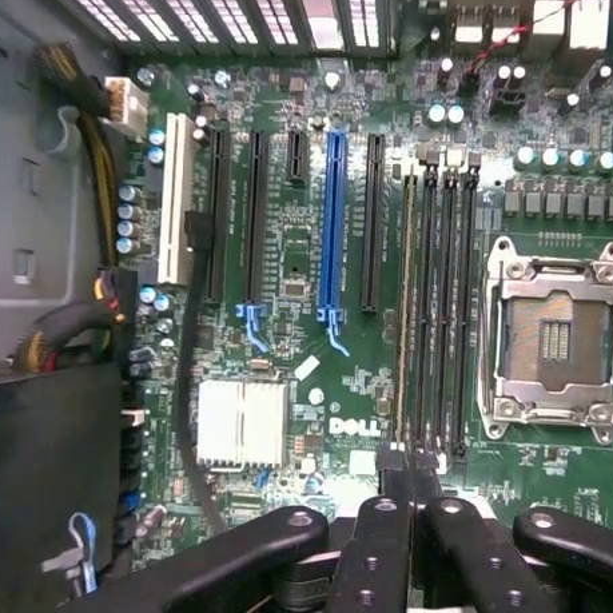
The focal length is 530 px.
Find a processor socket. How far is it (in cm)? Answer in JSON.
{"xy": [557, 315], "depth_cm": 26.7}
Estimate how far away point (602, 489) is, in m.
0.268
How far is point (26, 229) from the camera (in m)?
0.223
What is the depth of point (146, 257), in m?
0.280
